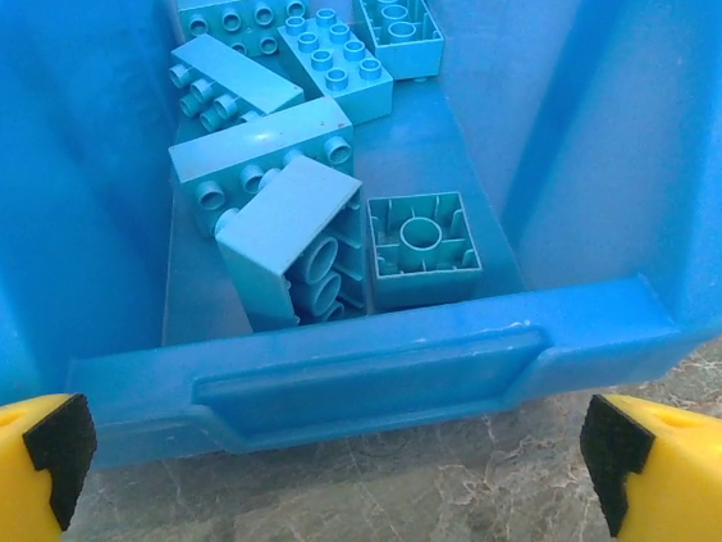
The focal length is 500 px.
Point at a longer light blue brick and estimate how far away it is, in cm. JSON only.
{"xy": [220, 169], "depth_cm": 16.8}
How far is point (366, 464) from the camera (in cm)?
14.2
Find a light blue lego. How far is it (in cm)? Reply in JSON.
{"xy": [292, 247], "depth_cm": 10.7}
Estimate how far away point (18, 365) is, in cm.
8.9
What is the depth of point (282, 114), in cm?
18.2
